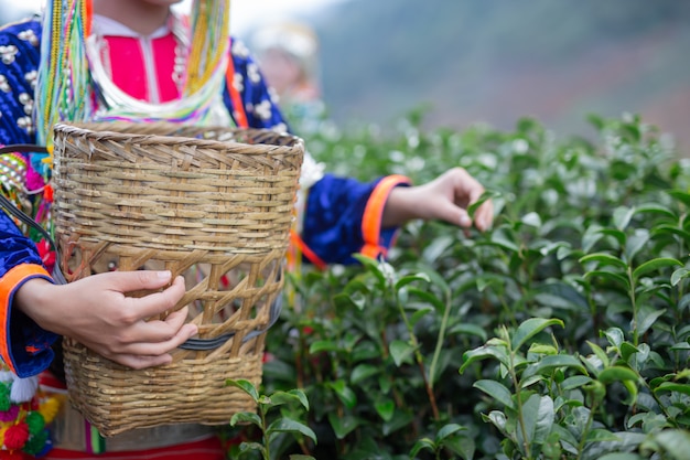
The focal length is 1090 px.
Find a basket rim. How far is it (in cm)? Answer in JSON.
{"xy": [172, 138], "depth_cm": 111.6}
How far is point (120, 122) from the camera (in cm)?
132.7
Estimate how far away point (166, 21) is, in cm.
147.9
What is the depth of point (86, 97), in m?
1.35
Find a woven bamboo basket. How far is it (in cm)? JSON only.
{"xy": [181, 234], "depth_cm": 113.6}
